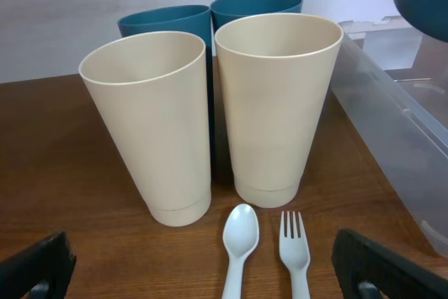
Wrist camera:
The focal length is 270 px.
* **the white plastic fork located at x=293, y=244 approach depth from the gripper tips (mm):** 111
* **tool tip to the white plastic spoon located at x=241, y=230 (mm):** 171
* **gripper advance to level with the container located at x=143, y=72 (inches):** 6.9
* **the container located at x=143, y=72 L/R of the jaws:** left
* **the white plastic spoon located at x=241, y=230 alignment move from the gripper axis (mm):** right by 34, down by 111
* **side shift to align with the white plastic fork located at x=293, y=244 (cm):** right by 7.9
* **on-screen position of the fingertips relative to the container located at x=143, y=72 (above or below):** below
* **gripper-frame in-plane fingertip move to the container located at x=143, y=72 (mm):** left by 54, up by 26
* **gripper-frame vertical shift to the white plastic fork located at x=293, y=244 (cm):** down by 11.3
